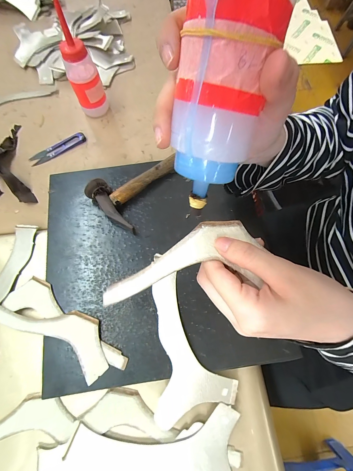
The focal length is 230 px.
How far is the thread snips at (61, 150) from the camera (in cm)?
39.8
